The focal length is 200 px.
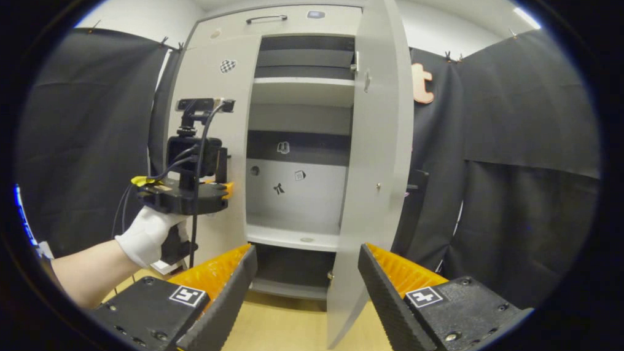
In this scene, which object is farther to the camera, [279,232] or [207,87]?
[279,232]

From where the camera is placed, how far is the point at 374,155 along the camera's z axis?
232 millimetres

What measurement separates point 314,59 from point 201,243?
764 millimetres

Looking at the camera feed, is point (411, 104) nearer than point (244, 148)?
Yes

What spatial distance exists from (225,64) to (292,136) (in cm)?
41.4

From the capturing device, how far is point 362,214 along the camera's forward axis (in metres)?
0.272

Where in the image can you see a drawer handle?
(266, 18)

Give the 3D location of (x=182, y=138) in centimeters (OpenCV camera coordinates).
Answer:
(-18.6, -6.1, 23.4)

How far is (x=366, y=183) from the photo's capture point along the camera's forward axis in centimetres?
26.7

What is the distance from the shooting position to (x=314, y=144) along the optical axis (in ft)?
2.451

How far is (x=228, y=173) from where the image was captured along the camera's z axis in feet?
1.426

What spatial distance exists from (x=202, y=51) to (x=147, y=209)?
0.496 m

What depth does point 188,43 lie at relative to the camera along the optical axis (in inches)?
15.03

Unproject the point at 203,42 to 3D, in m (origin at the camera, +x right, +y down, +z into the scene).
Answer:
(-0.318, -0.448, 0.385)

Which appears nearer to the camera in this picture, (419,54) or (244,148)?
(244,148)

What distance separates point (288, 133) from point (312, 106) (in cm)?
15.5

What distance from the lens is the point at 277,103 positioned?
2.205 ft

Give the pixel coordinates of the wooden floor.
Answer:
(286,339)

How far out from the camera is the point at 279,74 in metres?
0.666
